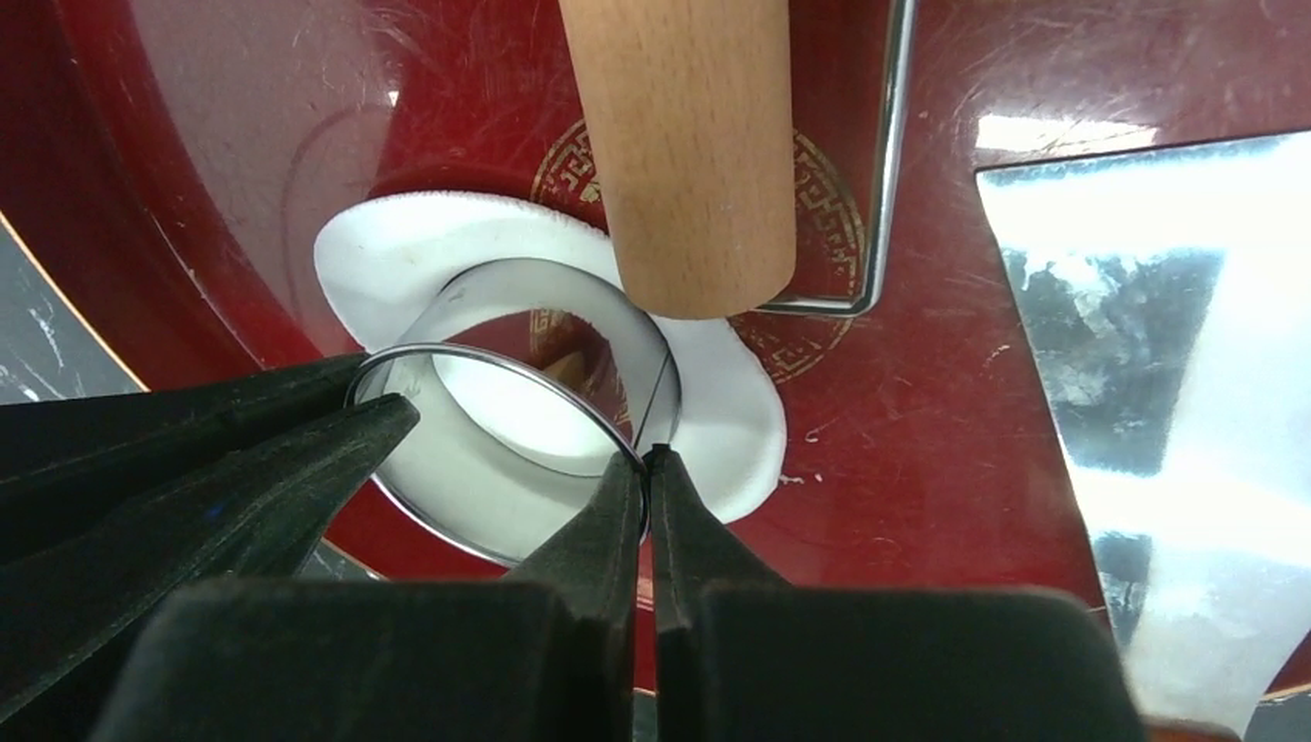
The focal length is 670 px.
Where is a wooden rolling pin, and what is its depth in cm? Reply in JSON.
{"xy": [681, 61], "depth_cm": 8.0}
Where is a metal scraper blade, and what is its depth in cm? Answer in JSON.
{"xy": [1154, 240], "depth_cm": 10.8}
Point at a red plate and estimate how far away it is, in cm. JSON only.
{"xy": [211, 119], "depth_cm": 14.4}
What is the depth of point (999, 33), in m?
0.097
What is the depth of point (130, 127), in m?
0.151
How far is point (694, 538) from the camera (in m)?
0.094
